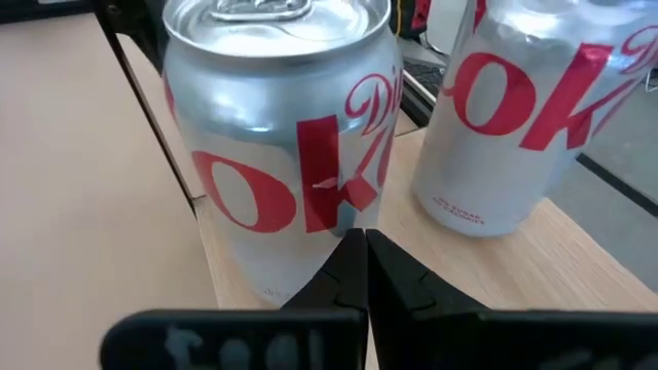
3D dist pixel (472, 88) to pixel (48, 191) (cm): 30.8
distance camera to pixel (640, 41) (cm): 9.6
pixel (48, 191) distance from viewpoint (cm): 25.7
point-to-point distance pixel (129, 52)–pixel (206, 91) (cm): 40.1
